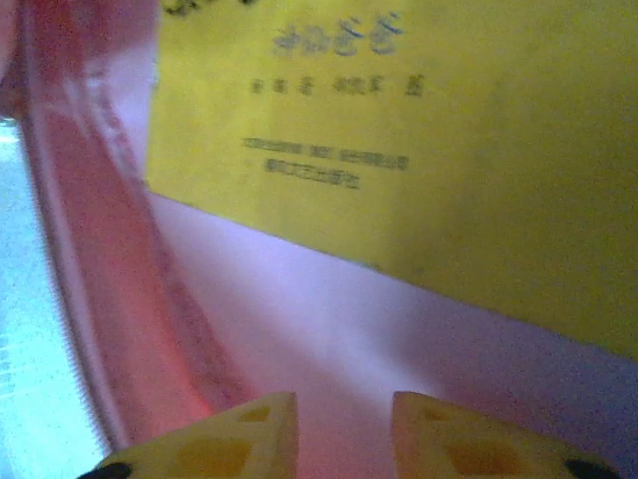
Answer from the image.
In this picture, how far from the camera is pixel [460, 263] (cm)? Maybe 7.2 cm.
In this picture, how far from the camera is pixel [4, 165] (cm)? Maybe 38.9 cm.
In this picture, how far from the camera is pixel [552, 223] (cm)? Maybe 6.2 cm.
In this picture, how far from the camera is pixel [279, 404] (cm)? Maybe 8.3 cm.
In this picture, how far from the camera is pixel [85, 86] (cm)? Maybe 16.3 cm.
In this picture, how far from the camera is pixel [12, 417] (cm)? Maybe 43.8 cm.
